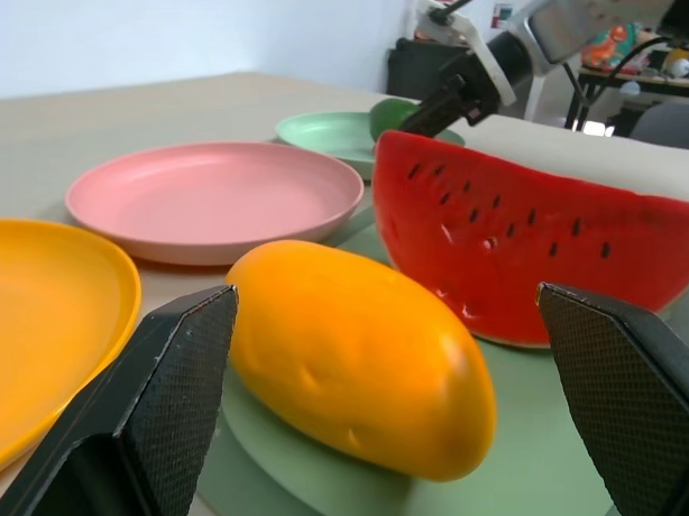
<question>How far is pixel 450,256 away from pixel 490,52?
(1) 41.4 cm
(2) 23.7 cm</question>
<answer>2</answer>
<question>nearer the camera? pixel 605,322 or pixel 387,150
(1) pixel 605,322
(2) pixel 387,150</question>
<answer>1</answer>
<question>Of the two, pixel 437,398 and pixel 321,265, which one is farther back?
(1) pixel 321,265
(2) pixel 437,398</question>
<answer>1</answer>
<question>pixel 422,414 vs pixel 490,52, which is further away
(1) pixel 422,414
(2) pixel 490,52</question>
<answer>2</answer>
